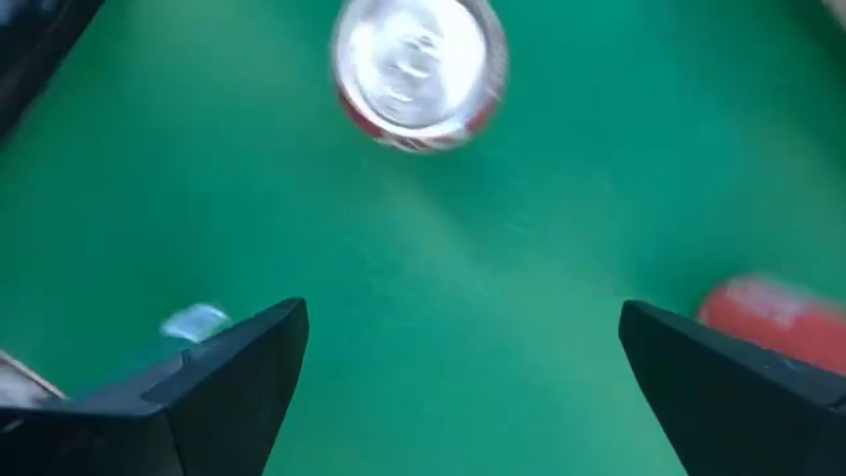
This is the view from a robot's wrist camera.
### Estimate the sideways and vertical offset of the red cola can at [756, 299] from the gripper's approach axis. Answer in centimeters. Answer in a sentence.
Aligning the claw with the red cola can at [756, 299] in the tool frame takes 20.1 cm right and 7.2 cm down.

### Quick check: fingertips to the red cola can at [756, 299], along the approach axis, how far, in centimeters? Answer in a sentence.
Measured along the approach axis, the fingertips are short of the red cola can at [756, 299] by 14.7 cm.

